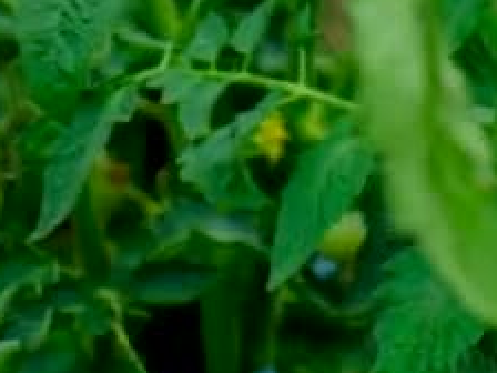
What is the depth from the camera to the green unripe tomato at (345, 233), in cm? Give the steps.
Edge pixels: (359, 212), (332, 260)
Physical span across the view ≈ 2.3 cm
Span in pixels = √((359 − 332)² + (260 − 212)²) = 55 px
Focal length ≈ 6280 px
Distance from the camera = focal length × physical span ÷ span in pixels = 6280 × 2.3 ÷ 55 = 262.6 cm
